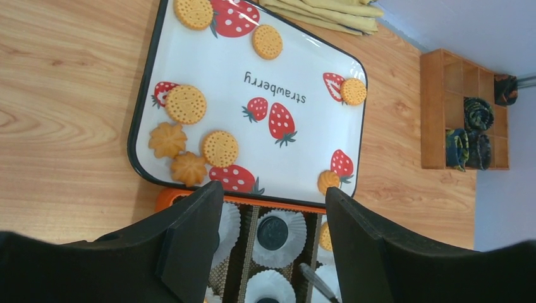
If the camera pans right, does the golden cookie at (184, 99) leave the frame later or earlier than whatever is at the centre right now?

earlier

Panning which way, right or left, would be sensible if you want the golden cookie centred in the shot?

left

